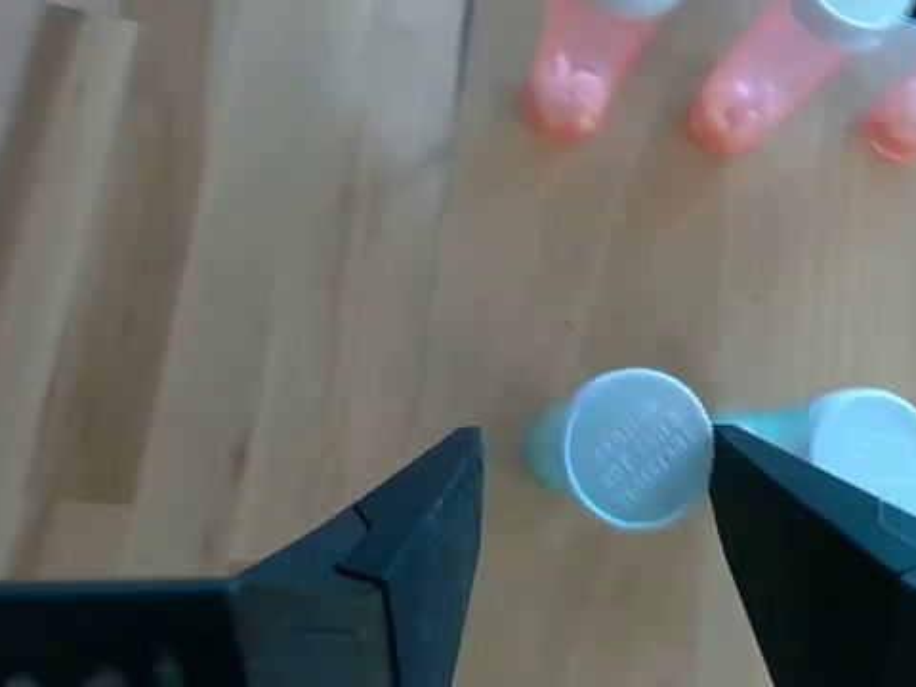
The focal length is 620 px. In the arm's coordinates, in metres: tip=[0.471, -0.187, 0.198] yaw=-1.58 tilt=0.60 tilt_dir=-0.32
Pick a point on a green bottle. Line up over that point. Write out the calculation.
Green bottle: at (636, 447)
Where the gripper would land: (606, 449)
Gap right in the image ≈ 0.003 m
Gap up in the image ≈ 0.000 m
Image right, in the arm's axes = (cos(yaw), sin(yaw)) = (cos(-1.58), sin(-1.58)) = (-0.009, -1.000)
Image up, in the arm's axes = (-sin(yaw), cos(yaw)) = (1.000, -0.009)
Move = gap right × image right + gap up × image up = 0.003 × (-0.009, -1.000) + 0.000 × (1.000, -0.009) = (0.000, -0.003) m
Goal = tip + move = (0.471, -0.187) + (0.000, -0.003) = (0.471, -0.190) m
Length of the move = √(0.000² + (-0.003)²) = 0.003 m
Lined up to begin with (within 0.02 m)? 0.003 < 0.02, so yes
